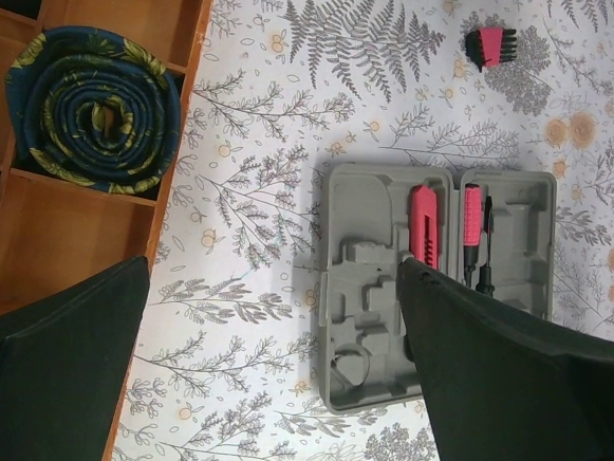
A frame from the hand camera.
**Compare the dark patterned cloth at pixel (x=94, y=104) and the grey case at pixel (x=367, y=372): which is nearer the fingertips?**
dark patterned cloth

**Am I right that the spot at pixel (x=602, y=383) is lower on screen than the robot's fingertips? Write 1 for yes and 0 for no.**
1

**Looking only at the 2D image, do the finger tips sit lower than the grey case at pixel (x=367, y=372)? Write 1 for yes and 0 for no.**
0

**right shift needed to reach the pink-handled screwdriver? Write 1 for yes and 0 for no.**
1

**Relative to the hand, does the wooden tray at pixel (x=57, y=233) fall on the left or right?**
left

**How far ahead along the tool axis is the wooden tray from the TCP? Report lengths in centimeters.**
8.4

